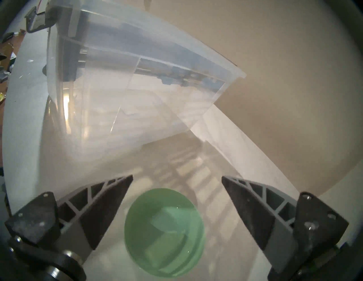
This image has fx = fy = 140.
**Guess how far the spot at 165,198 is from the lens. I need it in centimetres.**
22.2 centimetres.

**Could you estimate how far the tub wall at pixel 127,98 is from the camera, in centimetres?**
16.8 centimetres.

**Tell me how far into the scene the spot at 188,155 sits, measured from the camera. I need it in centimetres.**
37.3 centimetres.

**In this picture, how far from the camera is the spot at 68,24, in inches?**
2.8 inches.

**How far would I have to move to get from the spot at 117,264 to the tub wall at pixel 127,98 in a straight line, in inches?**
8.6 inches.

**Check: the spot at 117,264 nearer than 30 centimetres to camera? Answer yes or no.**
Yes.

